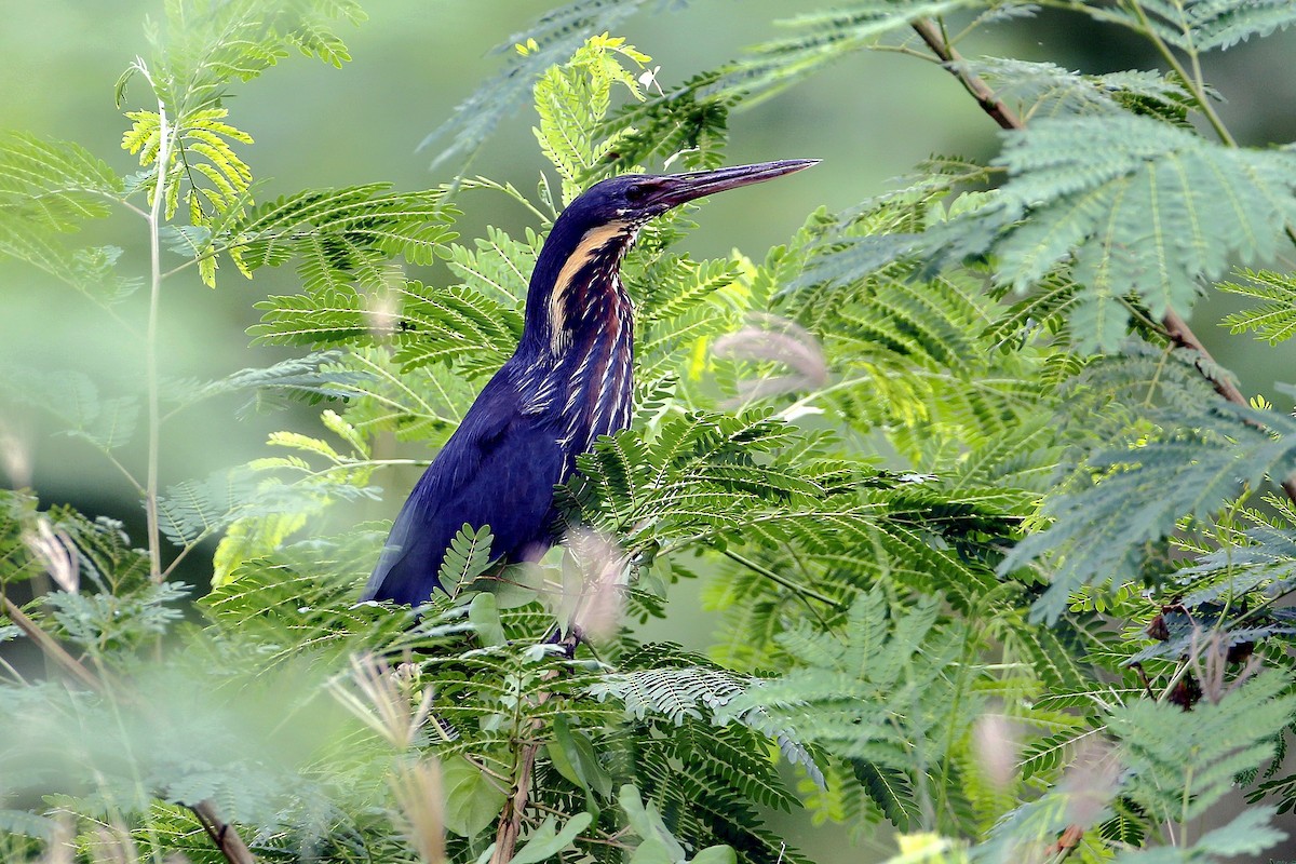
[request] Quick check: how far is the plant stem at x=151, y=350 from the bird at x=543, y=385?
(a) 3 inches
(b) 5 inches
(c) 10 inches
[reply] (c)
